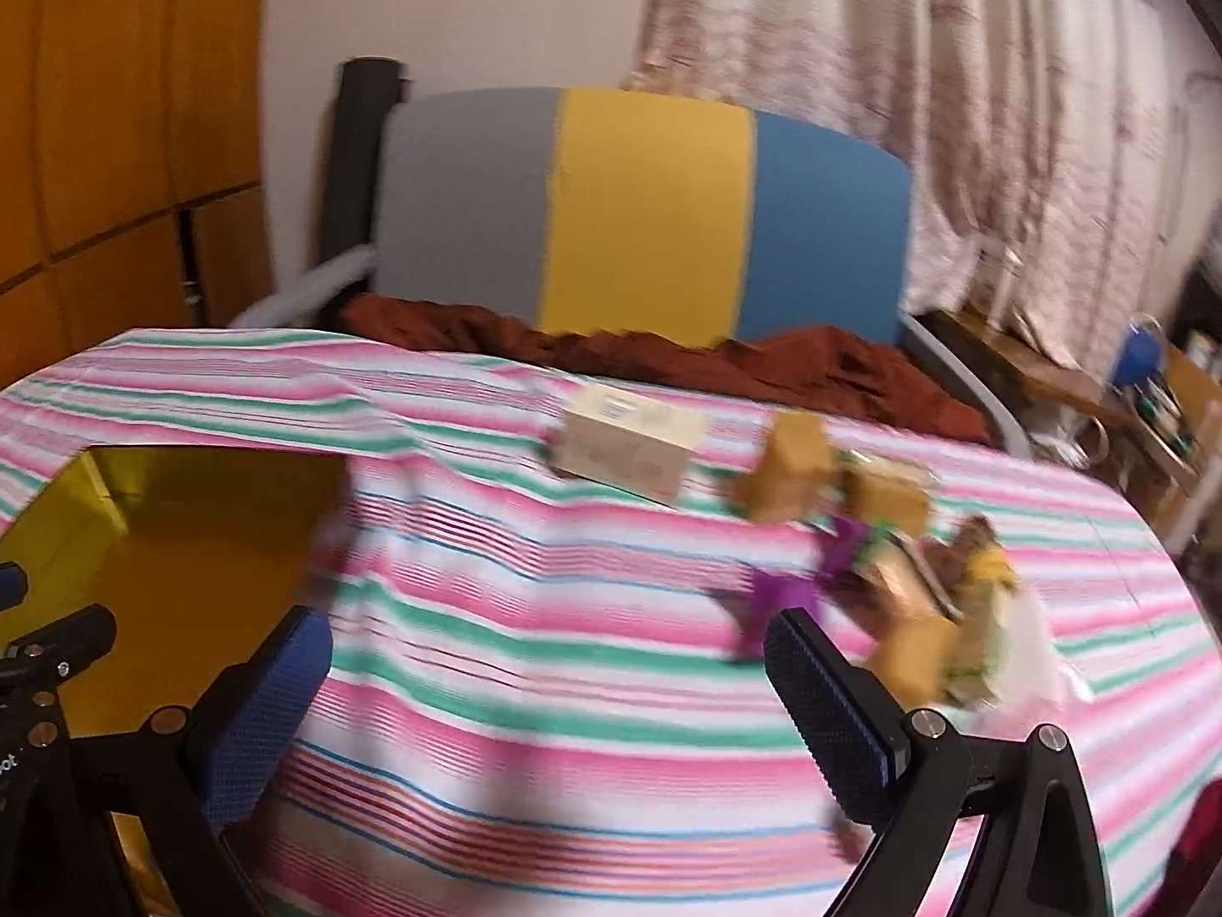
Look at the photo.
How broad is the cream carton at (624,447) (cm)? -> roughly 9.2 cm
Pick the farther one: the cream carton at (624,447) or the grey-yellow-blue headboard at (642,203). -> the grey-yellow-blue headboard
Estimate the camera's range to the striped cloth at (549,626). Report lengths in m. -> roughly 0.269 m
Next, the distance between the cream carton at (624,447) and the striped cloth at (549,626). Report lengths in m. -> roughly 0.134 m
